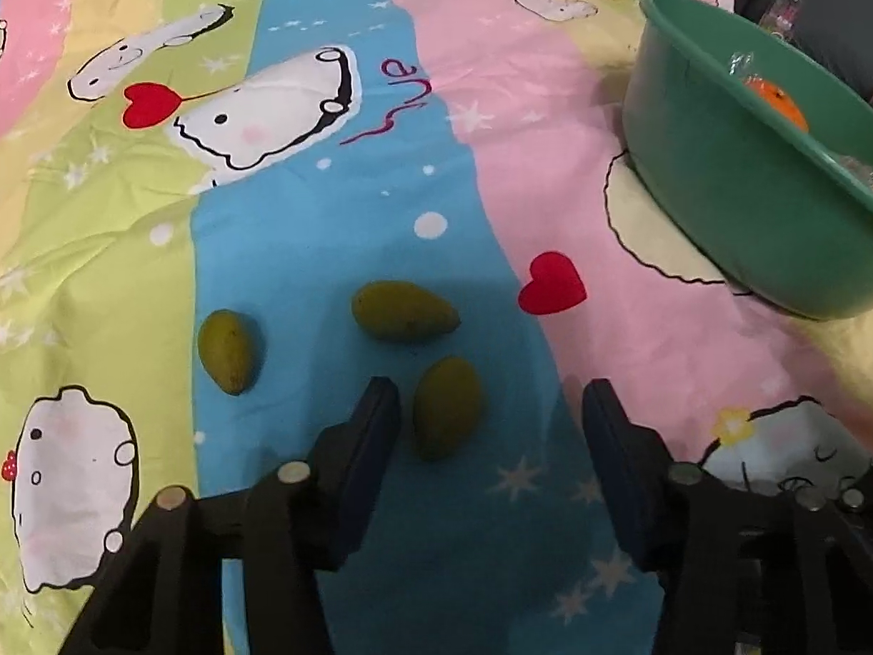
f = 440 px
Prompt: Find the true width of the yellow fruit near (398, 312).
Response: I'd put it at 1.9 cm.

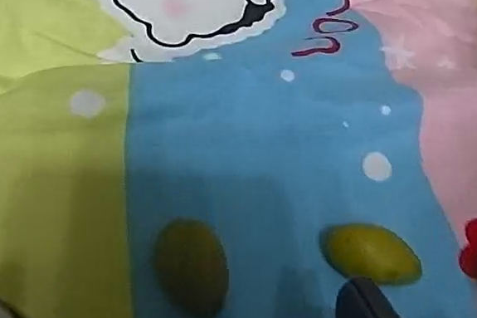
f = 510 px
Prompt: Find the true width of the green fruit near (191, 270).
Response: I'd put it at 2.1 cm.

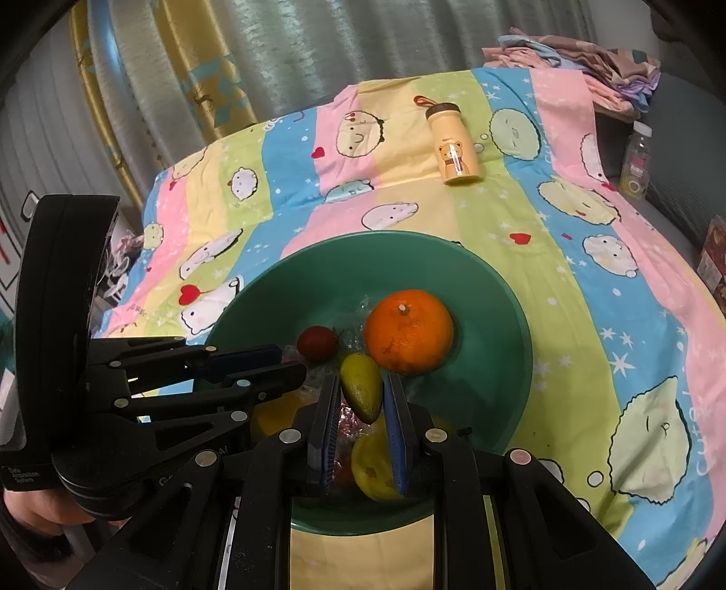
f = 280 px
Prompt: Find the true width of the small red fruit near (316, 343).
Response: I'd put it at 3.4 cm.

